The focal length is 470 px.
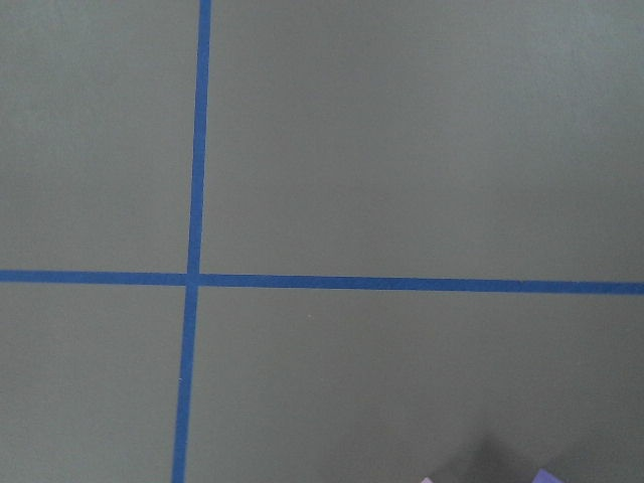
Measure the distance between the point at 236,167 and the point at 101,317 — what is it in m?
0.16

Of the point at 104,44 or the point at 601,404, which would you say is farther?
the point at 104,44

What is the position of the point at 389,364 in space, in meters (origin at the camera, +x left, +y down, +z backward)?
(-0.054, 0.097, -0.374)

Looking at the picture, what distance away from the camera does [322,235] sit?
15.15 inches

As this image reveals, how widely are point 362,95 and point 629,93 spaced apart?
0.23 metres

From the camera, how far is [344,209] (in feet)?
1.27

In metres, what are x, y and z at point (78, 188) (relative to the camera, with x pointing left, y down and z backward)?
(0.201, -0.045, -0.385)

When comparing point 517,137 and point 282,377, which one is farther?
point 517,137

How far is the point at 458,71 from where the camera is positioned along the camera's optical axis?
1.321 feet

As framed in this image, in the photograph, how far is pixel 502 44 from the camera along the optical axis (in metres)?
0.41

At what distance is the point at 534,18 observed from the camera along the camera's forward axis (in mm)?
409

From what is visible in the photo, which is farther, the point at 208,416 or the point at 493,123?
the point at 493,123

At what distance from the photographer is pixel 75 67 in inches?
15.62

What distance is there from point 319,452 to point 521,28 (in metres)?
0.40

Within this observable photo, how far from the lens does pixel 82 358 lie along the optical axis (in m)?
0.37

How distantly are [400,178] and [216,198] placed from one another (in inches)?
6.07

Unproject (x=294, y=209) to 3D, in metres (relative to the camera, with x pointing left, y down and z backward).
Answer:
(0.023, -0.028, -0.387)

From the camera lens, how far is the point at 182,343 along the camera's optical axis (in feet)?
1.23

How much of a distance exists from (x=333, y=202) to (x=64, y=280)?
0.23 meters

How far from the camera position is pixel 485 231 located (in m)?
0.39

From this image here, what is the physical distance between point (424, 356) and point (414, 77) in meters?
0.23
